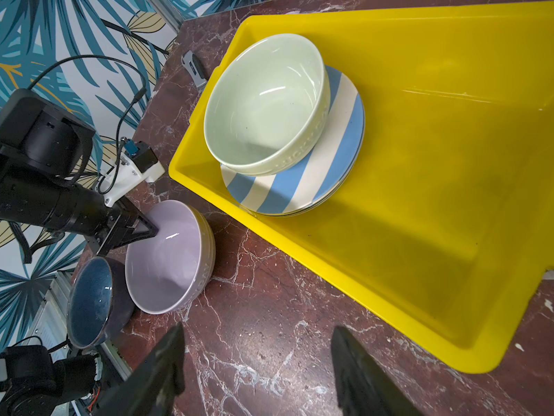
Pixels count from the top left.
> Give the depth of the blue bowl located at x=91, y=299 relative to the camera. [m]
0.422
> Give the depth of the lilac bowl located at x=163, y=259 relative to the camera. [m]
0.398
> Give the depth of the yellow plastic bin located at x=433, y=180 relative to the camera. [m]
0.270
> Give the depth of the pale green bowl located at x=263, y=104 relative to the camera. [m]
0.326
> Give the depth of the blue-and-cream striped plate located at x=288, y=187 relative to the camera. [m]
0.297
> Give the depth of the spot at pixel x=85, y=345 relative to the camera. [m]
0.366
